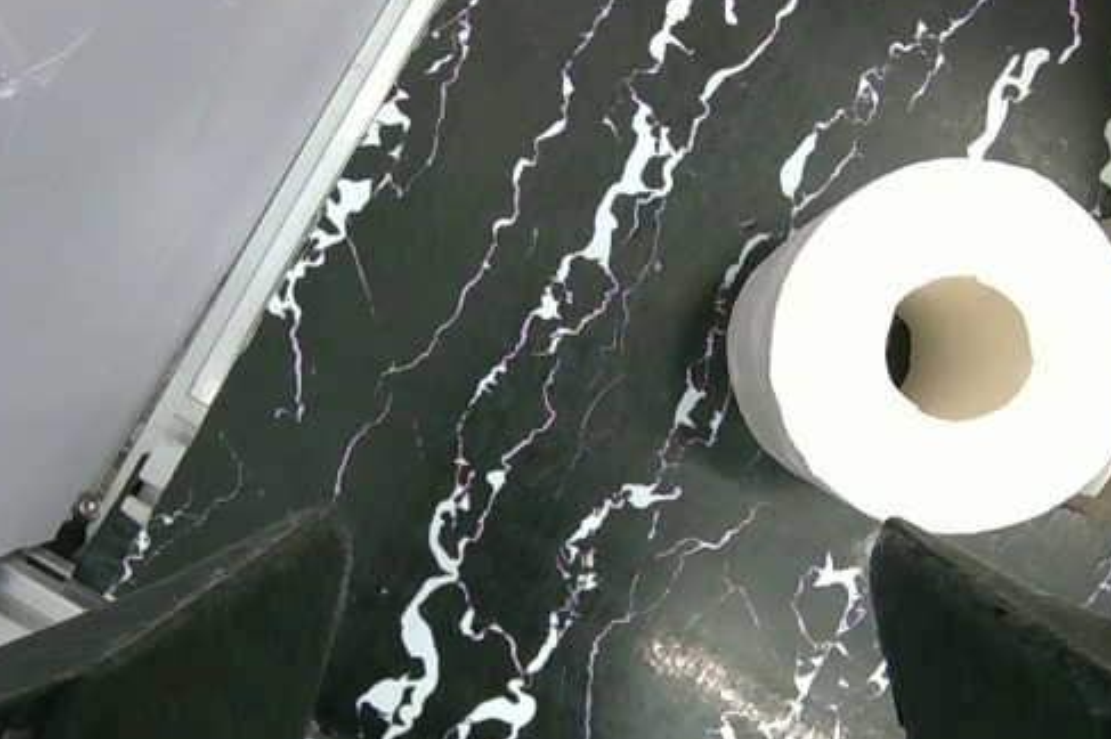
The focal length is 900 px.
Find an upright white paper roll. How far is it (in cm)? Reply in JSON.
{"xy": [938, 354], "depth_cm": 31.0}
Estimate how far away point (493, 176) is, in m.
0.342
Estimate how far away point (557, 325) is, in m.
0.344
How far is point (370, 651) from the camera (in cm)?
35.0
